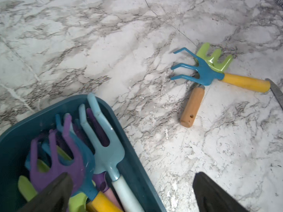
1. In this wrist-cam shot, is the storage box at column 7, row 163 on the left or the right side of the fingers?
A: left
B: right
A
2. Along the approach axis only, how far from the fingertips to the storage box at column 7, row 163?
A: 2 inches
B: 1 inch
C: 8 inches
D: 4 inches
A
